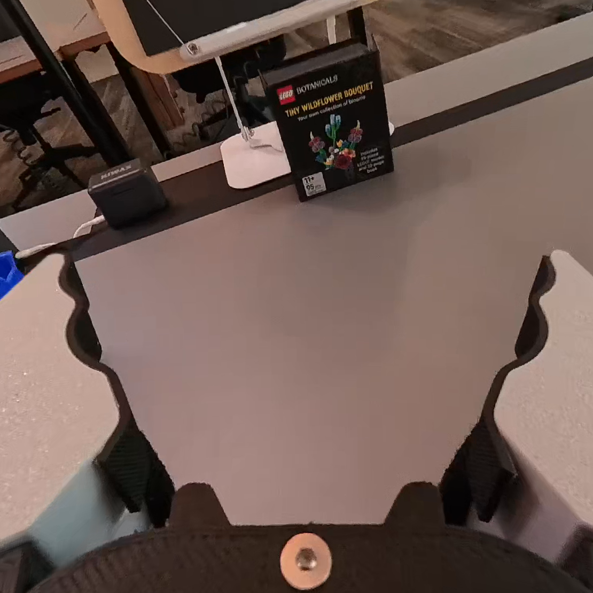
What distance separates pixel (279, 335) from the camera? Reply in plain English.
Approximately 355 millimeters.
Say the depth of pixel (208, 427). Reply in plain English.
I'd estimate 315 millimeters.
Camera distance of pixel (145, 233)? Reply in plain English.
The camera is 521 millimeters from pixel (145, 233).
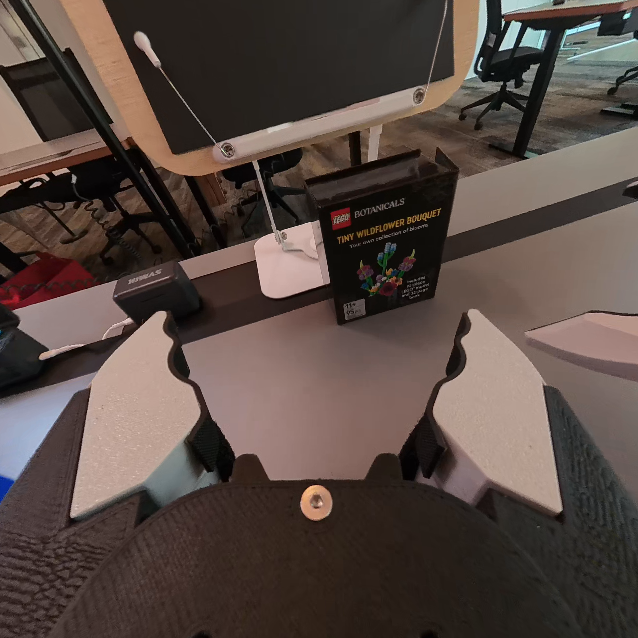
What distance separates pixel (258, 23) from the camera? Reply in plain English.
Approximately 217 millimeters.
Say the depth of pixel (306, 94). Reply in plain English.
I'd estimate 243 millimeters.
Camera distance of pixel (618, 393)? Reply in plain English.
The camera is 200 millimeters from pixel (618, 393).
